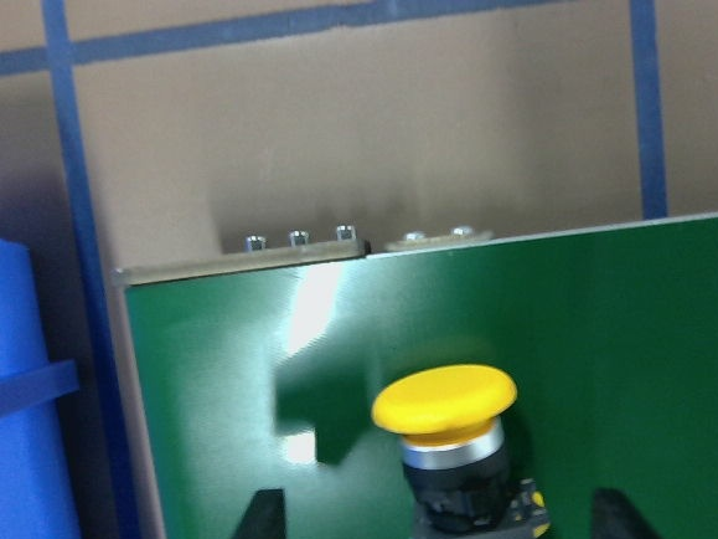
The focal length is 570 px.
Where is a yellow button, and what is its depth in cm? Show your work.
Position in the image: (448, 398)
Opposite edges: (372, 409), (516, 392)
Size in pixels = sqrt((516 - 372)**2 + (409 - 392)**2) = 145 px
Real size ~ 4.3 cm
Depth = focal length * real size / size in pixels = 570 * 4.3 / 145 = 16.9 cm
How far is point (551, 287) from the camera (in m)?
0.170
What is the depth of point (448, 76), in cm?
23.4
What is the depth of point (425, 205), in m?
0.239
